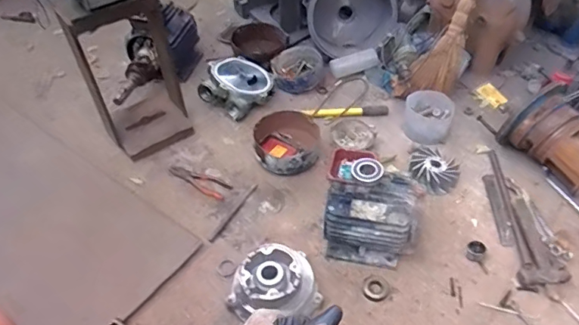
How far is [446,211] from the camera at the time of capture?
49.12 inches

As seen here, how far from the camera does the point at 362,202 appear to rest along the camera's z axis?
3.443 feet

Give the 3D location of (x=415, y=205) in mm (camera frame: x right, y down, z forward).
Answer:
(291, 99, 1052)

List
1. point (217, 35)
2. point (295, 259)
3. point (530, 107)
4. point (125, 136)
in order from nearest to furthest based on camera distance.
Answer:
point (295, 259) → point (530, 107) → point (125, 136) → point (217, 35)

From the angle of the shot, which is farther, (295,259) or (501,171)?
(501,171)

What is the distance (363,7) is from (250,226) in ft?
3.190

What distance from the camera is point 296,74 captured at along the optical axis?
1.650m

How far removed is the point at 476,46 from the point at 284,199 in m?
0.874

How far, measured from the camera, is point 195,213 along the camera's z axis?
1.289m

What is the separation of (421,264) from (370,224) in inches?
8.17

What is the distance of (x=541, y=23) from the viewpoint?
1.852 meters

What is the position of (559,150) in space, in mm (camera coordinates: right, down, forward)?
(741, -34, 1224)

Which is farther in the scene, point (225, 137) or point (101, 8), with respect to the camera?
point (225, 137)

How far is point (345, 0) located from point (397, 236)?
1.015m

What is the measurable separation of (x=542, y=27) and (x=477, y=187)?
3.223 ft

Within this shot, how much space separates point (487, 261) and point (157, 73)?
114.6 centimetres

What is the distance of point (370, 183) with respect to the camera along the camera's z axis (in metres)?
1.020

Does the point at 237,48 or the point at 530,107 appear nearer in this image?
the point at 530,107

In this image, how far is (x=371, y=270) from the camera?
113.4cm

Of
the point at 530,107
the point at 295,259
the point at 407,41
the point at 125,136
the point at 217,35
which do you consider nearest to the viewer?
the point at 295,259

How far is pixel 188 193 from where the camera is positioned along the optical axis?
4.412ft

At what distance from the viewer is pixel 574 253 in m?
1.148

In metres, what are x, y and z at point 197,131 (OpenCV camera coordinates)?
(-0.293, -0.099, 1.522)
